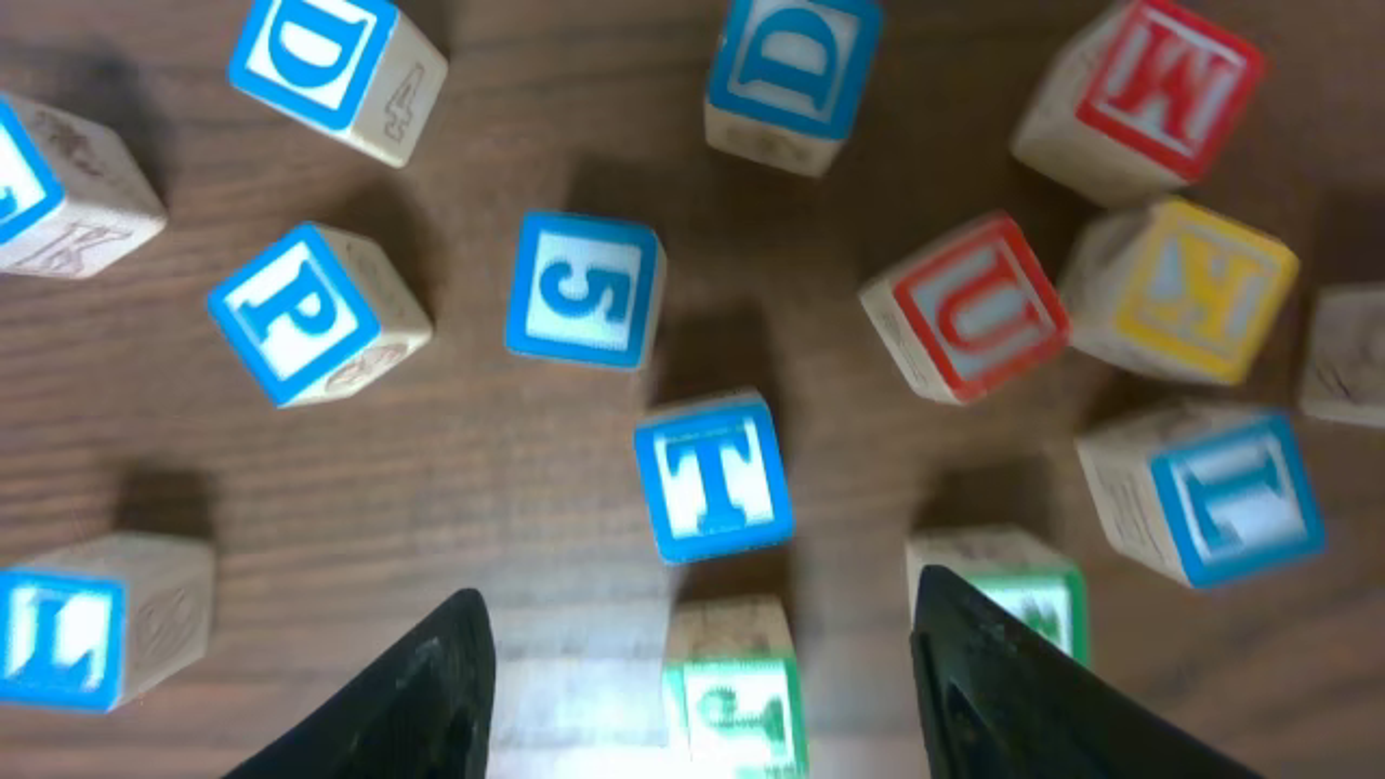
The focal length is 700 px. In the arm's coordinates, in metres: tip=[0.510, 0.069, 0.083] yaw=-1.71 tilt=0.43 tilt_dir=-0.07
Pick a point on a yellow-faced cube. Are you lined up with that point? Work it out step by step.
Yellow-faced cube: pixel (1176, 280)
Where the gripper would land: (694, 549)
Offset right in the image ≈ 0.100 m
Offset up in the image ≈ 0.057 m
Image right, in the arm's axes = (cos(yaw), sin(yaw)) = (cos(-1.71), sin(-1.71)) = (-0.139, -0.990)
Image up, in the arm's axes = (-sin(yaw), cos(yaw)) = (0.990, -0.139)
Move = offset right × image right + offset up × image up = 0.100 × (-0.139, -0.990) + 0.057 × (0.990, -0.139) = (0.043, -0.107) m
New position = tip + move = (0.510, 0.069) + (0.043, -0.107) = (0.553, -0.038) m
Distance to move = √(0.043² + (-0.107)²) = 0.115 m
Lined up (within 0.02 m)? 0.115 ≥ 0.02, so no
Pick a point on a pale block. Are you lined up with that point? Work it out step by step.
Pale block: pixel (78, 202)
Where the gripper would land: (694, 549)
Offset right in the image ≈ -0.140 m
Offset up in the image ≈ 0.075 m
Image right, in the arm's axes = (cos(yaw), sin(yaw)) = (cos(-1.71), sin(-1.71)) = (-0.139, -0.990)
Image up, in the arm's axes = (-sin(yaw), cos(yaw)) = (0.990, -0.139)
Move = offset right × image right + offset up × image up = -0.140 × (-0.139, -0.990) + 0.075 × (0.990, -0.139) = (0.094, 0.128) m
New position = tip + move = (0.510, 0.069) + (0.094, 0.128) = (0.604, 0.197) m
Distance to move = √(0.094² + 0.128²) = 0.159 m
Lined up (within 0.02 m)? 0.159 ≥ 0.02, so no
